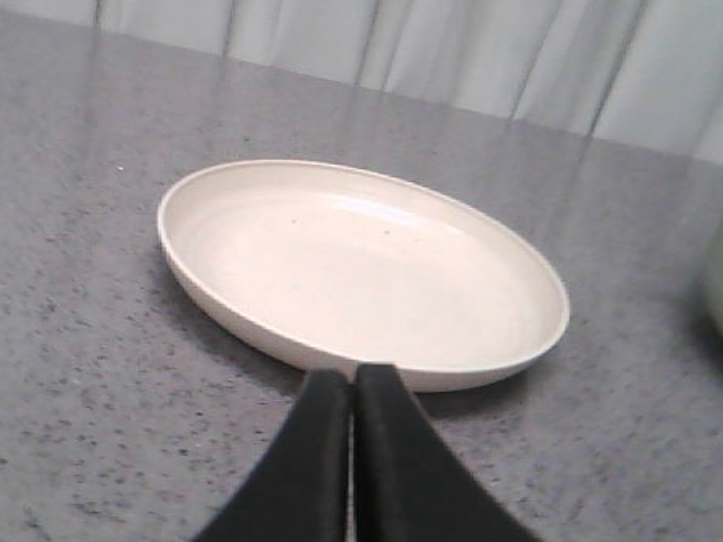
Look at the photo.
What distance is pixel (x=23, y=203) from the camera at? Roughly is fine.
about 39 cm

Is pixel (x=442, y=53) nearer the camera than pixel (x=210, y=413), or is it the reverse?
pixel (x=210, y=413)

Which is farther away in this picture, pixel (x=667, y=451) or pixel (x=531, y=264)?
pixel (x=531, y=264)

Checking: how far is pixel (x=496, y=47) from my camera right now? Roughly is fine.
about 76 cm

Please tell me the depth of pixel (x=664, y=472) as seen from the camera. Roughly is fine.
about 33 cm

